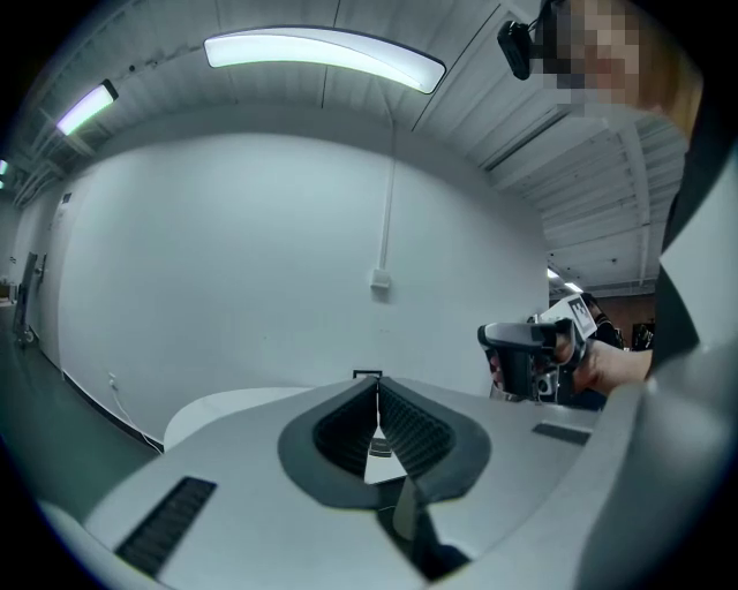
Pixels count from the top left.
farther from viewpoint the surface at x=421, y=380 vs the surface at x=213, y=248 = The surface at x=421, y=380.
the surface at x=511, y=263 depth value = 123.1 centimetres.
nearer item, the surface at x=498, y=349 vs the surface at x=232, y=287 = The surface at x=498, y=349.
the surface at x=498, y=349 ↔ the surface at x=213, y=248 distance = 111.9 centimetres.
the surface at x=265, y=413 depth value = 6.2 centimetres.
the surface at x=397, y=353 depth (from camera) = 90.3 centimetres.
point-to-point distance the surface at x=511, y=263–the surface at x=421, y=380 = 122.0 centimetres.
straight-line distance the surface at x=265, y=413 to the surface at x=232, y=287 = 90.0 centimetres.
